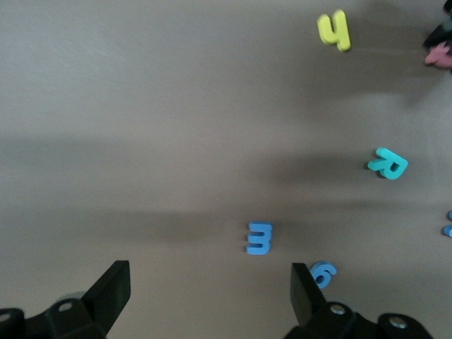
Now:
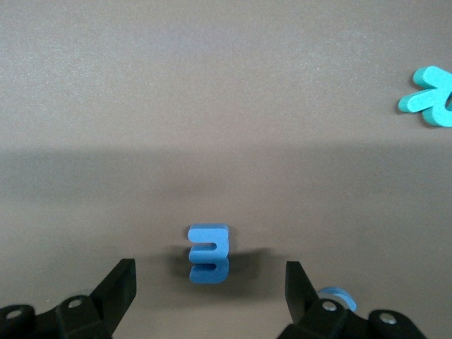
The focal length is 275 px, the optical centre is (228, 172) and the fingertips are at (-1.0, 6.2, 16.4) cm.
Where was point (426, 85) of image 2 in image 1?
[381, 157]
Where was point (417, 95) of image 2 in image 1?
[377, 163]
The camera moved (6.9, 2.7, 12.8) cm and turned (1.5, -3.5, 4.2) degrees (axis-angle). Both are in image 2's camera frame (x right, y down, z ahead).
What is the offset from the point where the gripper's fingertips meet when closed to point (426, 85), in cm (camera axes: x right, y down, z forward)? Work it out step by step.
Same point in image 1: (381, 157)
Lens distortion: small
Corrected for the turn = (381, 157) rotated by (-1.5, 3.5, -4.2) degrees = (402, 152)
Parallax in y = 152 − 85 = 67 px
Pixels from centre = 152 − 172 = -20 px
Depth = (focal length × move down − pixels from centre × move ahead) / parallax = (275 × 2.7 − (-20) × 12.8) / 67 = (742.5 − (-256)) / 67 = 998.5 / 67 = 14.9 cm
Right of the camera ≈ 10.9 cm
Down from the camera ≈ -4.8 cm
From the fingertips = (right, down, depth) − fingertips = (10.9, -4.8, 14.9) − (-1.0, 6.2, 16.4) = (11.9, -11.0, -1.5) cm
Between the fingers? no
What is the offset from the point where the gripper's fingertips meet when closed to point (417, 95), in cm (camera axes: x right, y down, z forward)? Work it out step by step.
Same point in image 1: (377, 163)
Lens distortion: small
Corrected for the turn = (377, 163) rotated by (-1.5, 3.5, -4.2) degrees = (398, 158)
Parallax in y = 158 − 95 = 63 px
Pixels from centre = 158 − 172 = -14 px
Depth = (focal length × move down − pixels from centre × move ahead) / parallax = (275 × 2.7 − (-14) × 12.8) / 63 = (742.5 − (-179.2)) / 63 = 921.7 / 63 = 14.6 cm
Right of the camera ≈ 10.2 cm
Down from the camera ≈ -4.1 cm
From the fingertips = (right, down, depth) − fingertips = (10.2, -4.1, 14.6) − (-1.0, 6.2, 16.4) = (11.2, -10.3, -1.8) cm
Between the fingers? no
